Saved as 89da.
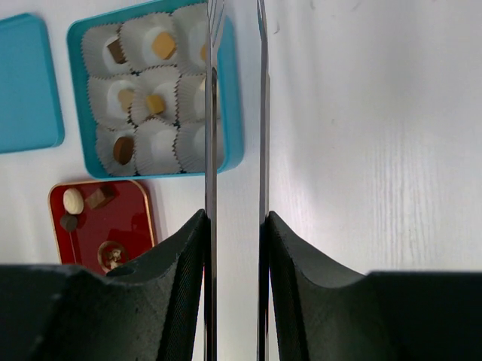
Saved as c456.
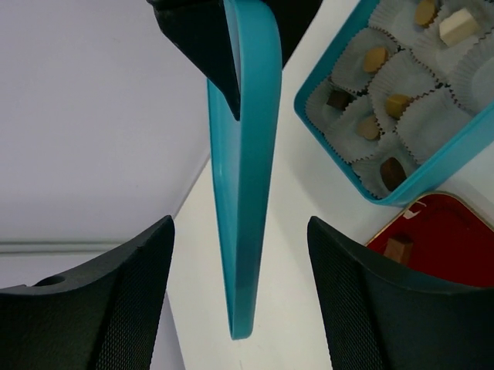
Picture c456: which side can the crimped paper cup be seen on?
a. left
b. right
b
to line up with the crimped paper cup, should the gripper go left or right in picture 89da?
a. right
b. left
b
